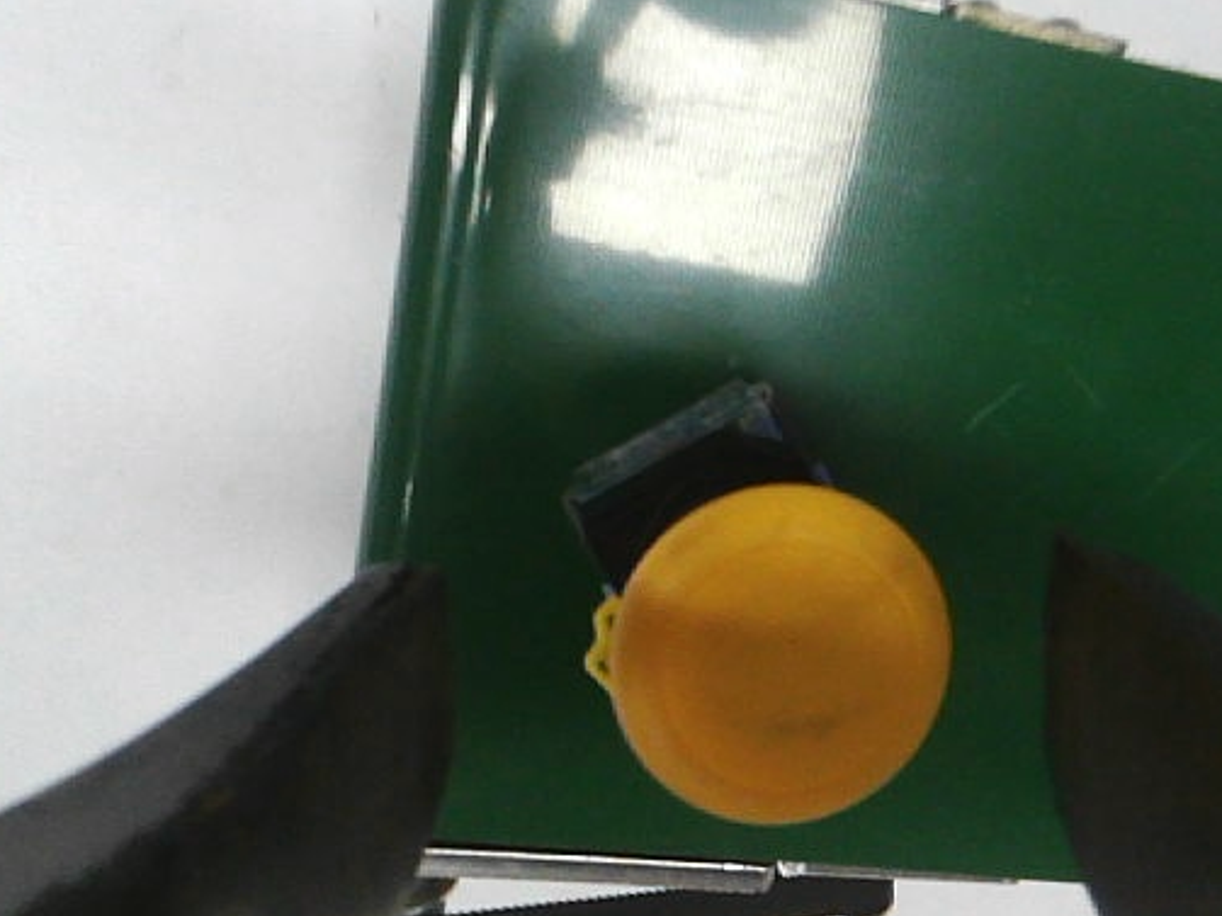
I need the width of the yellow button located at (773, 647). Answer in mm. 42
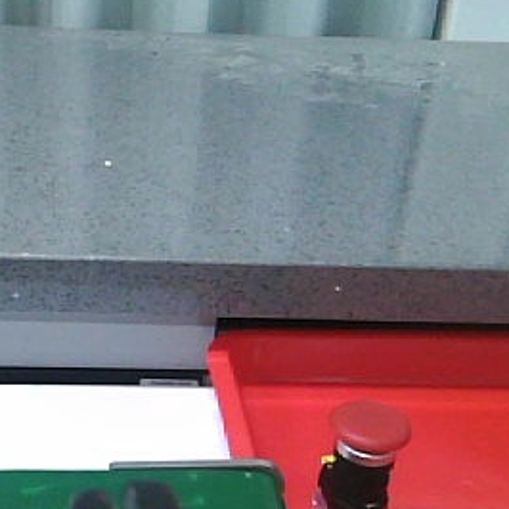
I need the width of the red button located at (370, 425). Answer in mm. 36
